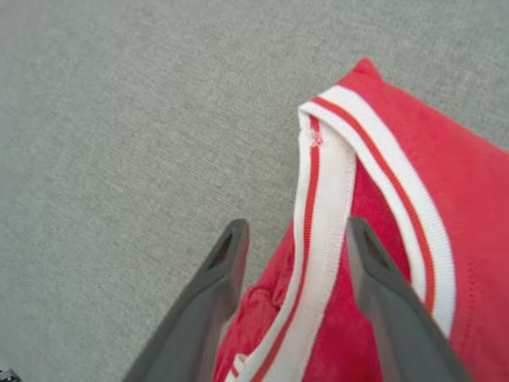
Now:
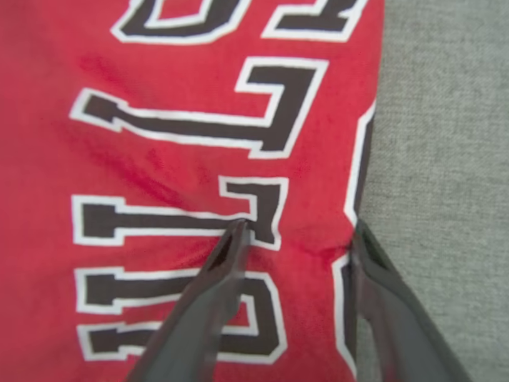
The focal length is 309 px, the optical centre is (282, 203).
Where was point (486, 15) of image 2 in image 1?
out of view
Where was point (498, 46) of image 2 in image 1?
out of view
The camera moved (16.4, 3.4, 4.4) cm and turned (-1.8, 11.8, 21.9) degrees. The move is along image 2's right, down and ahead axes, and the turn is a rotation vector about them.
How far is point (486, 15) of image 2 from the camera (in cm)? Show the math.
Match in image 1: out of view, so can't triangulate
Depth ≈ 9.8 cm
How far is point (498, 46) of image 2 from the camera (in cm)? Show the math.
Match in image 1: out of view, so can't triangulate
Depth ≈ 9.7 cm
